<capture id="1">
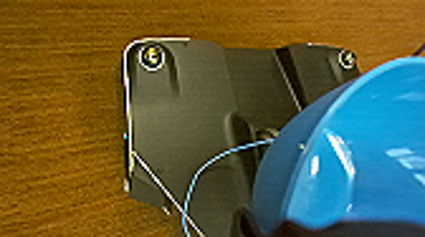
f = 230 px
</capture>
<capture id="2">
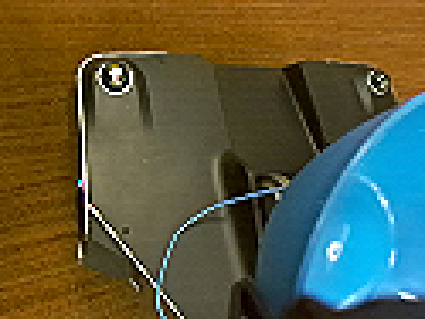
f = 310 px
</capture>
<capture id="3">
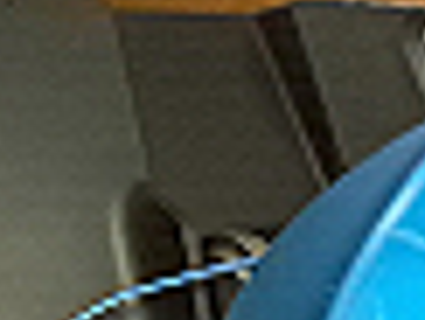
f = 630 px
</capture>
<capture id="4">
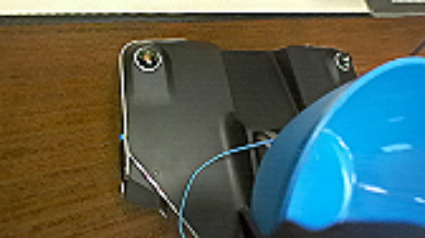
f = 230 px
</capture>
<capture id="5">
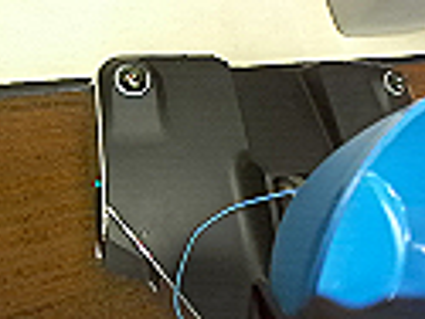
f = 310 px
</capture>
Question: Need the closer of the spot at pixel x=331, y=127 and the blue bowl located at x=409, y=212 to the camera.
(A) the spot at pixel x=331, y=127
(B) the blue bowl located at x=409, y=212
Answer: B

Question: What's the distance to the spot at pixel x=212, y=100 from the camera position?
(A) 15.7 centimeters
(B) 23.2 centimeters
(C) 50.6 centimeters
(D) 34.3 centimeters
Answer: C

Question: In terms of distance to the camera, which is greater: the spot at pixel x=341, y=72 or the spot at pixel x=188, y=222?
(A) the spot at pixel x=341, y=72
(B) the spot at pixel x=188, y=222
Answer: A

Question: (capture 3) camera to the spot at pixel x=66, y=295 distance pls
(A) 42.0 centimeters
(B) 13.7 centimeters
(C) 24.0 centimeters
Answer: A

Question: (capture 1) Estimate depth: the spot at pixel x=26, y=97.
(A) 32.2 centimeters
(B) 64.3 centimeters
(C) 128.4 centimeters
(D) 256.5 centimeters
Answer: B

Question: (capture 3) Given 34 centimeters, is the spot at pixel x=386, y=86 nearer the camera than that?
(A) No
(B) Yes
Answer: A

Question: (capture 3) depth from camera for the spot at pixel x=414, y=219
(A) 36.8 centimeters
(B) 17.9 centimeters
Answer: B

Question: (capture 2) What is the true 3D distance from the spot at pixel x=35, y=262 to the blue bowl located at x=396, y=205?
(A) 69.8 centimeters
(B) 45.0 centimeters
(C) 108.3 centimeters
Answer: A

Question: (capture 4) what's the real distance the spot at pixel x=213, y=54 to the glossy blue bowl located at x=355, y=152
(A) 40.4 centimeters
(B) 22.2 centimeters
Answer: A

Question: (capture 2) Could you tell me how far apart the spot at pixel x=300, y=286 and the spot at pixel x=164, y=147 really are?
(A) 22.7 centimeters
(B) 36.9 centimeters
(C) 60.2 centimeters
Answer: B

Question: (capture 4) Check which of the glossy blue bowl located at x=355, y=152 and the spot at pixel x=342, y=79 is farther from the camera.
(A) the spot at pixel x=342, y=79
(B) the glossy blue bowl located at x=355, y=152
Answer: A

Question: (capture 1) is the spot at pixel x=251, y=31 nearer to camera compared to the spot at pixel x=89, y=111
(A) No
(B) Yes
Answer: A

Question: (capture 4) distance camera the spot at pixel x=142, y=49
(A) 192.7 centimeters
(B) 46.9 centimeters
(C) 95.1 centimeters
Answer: B

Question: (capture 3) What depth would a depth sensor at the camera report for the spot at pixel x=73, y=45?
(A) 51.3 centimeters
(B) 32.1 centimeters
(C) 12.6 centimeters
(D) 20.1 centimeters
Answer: A

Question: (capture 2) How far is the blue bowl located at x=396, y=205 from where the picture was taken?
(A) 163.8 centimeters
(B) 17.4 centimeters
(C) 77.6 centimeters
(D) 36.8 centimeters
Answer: B

